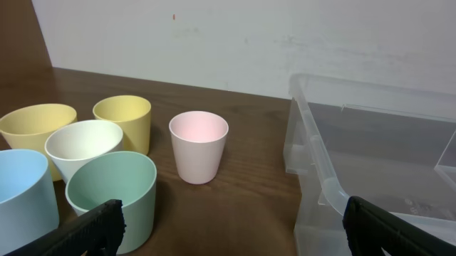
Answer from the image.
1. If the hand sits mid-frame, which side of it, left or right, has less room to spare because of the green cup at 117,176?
left
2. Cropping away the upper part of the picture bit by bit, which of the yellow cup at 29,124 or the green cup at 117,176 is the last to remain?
the green cup
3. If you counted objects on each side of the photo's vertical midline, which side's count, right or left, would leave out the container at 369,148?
left
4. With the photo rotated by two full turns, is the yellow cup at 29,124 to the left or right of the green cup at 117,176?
left
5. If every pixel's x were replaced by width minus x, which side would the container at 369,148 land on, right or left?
left
